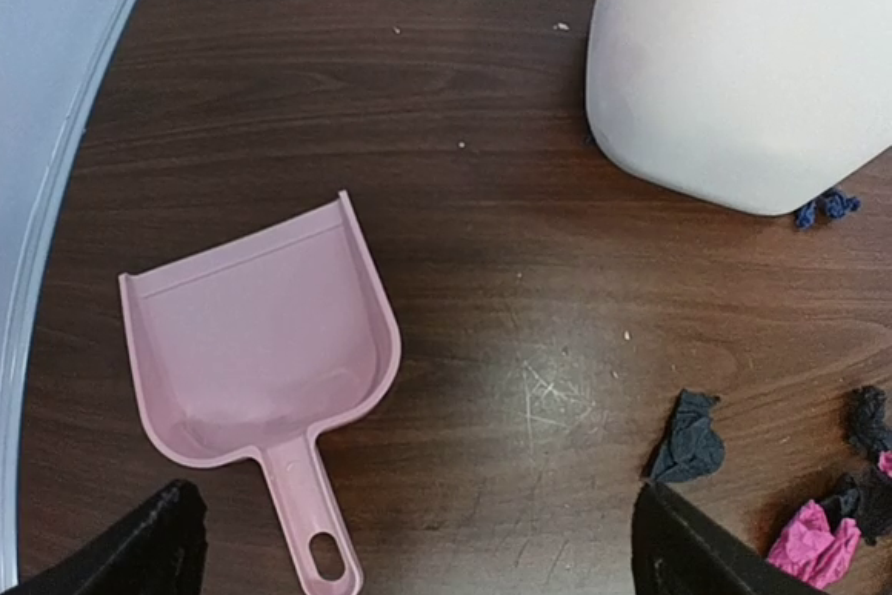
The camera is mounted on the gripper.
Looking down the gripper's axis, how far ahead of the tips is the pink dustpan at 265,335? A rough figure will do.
About 0.16 m along the axis.
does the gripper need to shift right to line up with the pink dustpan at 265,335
No.
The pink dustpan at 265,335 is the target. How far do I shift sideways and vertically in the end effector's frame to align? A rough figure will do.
It's 0.08 m to the left and 0.07 m down in the gripper's frame.
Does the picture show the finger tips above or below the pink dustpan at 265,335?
The finger tips appear below the pink dustpan at 265,335 in the picture.
